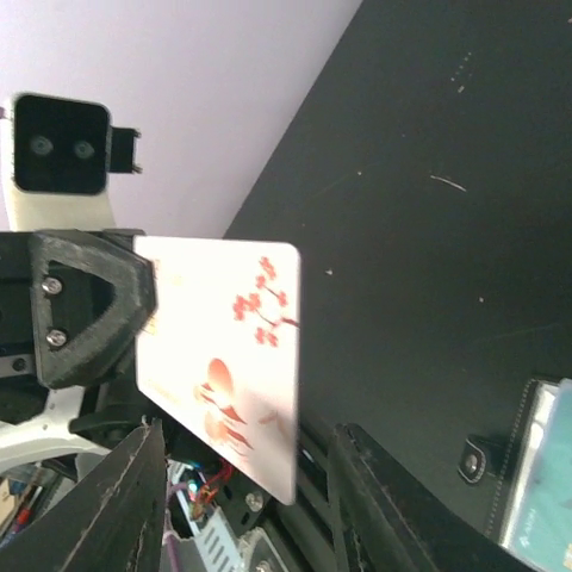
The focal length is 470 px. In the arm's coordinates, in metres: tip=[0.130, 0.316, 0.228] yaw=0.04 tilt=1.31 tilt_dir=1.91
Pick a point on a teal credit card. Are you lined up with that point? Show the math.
Teal credit card: pixel (567, 524)
Where the gripper would land, going straight down: (261, 454)
Offset right in the image ≈ -0.010 m (measured in the arm's xy plane; from this camera angle, the point appears right of the landing spot)
Offset up in the image ≈ 0.023 m (measured in the arm's xy plane; from this camera angle, the point appears below the landing spot)
Image right, in the arm's axes = (cos(yaw), sin(yaw)) = (cos(0.04), sin(0.04)) = (0.999, 0.040)
Image up, in the arm's axes = (-sin(yaw), cos(yaw)) = (-0.040, 0.999)
Move = offset right · image right + offset up · image up = -0.010 · (0.999, 0.040) + 0.023 · (-0.040, 0.999) = (-0.011, 0.023) m
Target = tip + move = (0.130, 0.316) + (-0.011, 0.023) = (0.119, 0.339) m
Length of the move = √((-0.011)² + 0.023²) = 0.025 m
Lined up (within 0.02 m)? 0.025 ≥ 0.02, so no
